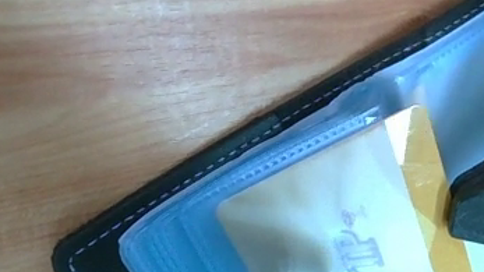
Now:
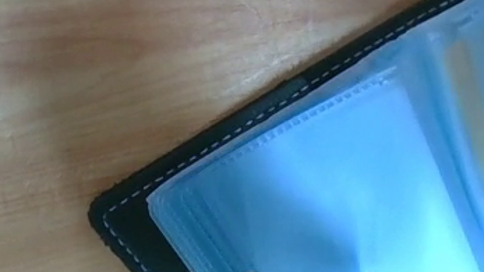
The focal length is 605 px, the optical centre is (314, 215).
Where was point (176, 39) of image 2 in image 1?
[143, 78]
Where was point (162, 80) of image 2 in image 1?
[126, 119]
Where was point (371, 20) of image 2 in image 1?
[333, 66]
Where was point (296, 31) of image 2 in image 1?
[262, 74]
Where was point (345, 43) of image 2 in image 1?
[307, 88]
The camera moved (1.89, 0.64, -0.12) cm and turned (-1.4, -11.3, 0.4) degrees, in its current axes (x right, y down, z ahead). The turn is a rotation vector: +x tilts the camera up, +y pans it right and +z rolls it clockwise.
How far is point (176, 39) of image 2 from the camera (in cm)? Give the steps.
Same point in image 1: (143, 78)
Lens distortion: small
Without the rotation = (143, 78) rotated by (1.4, 11.3, -0.4) degrees = (265, 68)
Parallax in x = 265 - 176 = 89 px
Pixels from centre = 265 - 314 = -49 px
Depth = (focal length * move right - pixels from centre * move ahead) / parallax = (605 * 1.89 - (-49) * (-0.12)) / 89 = (1143.45 - 5.88) / 89 = 1137.57 / 89 = 12.8 cm
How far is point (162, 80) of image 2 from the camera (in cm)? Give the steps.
Same point in image 1: (126, 119)
Lens distortion: small
Without the rotation = (126, 119) rotated by (1.4, 11.3, -0.4) degrees = (250, 109)
Parallax in x = 250 - 162 = 88 px
Pixels from centre = 250 - 314 = -64 px
Depth = (focal length * move right - pixels from centre * move ahead) / parallax = (605 * 1.89 - (-64) * (-0.12)) / 88 = (1143.45 - 7.68) / 88 = 1135.77 / 88 = 12.9 cm
